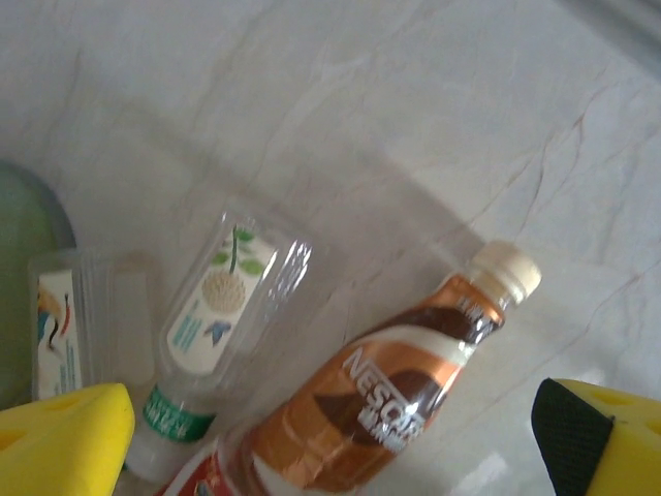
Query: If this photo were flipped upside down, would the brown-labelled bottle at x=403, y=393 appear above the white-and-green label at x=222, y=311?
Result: Yes
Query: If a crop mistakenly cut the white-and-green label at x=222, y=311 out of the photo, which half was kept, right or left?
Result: Right
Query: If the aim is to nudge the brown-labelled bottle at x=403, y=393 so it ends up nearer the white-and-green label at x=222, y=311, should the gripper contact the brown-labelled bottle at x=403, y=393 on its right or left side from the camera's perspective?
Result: Right
